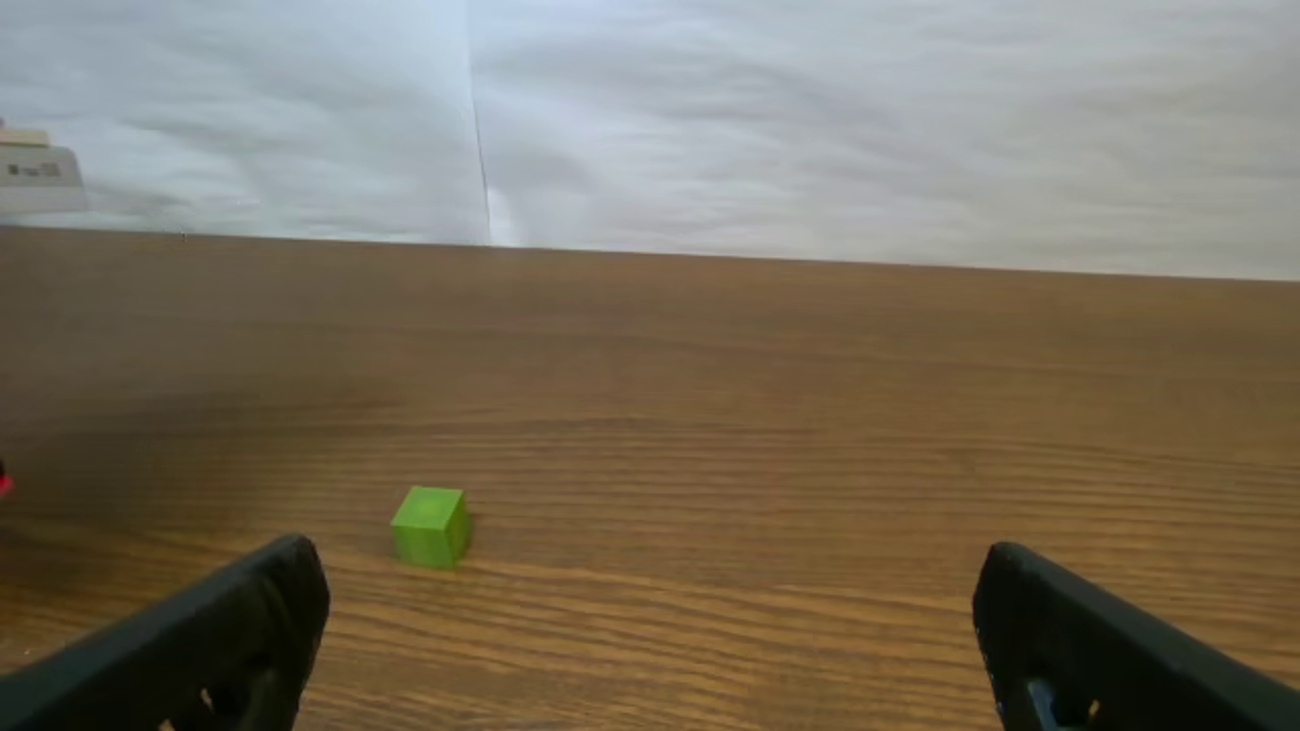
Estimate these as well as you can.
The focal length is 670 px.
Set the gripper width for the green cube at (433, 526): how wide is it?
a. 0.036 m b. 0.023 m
a. 0.036 m
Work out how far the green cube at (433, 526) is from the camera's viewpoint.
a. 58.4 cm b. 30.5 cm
b. 30.5 cm
